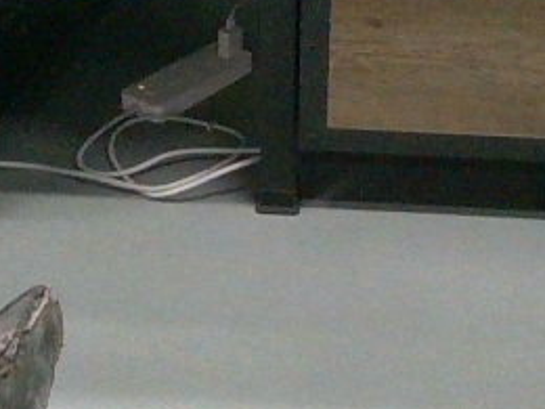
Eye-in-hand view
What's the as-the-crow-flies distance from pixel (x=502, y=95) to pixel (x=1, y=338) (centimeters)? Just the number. 84.0
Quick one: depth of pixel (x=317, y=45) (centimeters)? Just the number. 86.2
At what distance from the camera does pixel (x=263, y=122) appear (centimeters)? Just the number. 93.0
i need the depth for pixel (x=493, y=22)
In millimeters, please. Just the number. 822
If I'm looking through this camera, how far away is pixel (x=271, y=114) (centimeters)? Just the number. 91.7
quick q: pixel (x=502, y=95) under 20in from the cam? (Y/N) N
